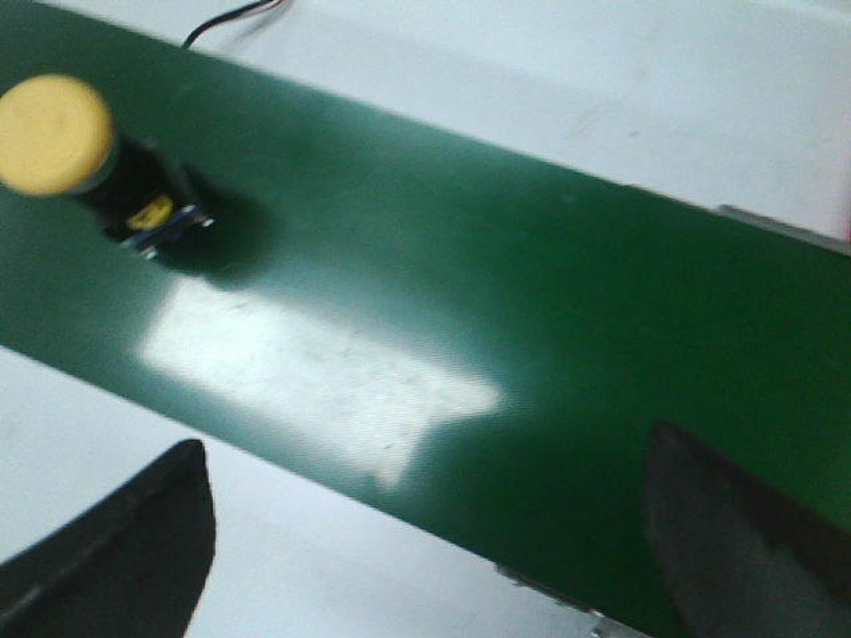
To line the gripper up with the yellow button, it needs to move 4.1 inches to the left.
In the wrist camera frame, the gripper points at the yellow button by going up.
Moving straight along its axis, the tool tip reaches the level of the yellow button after 3.6 inches.
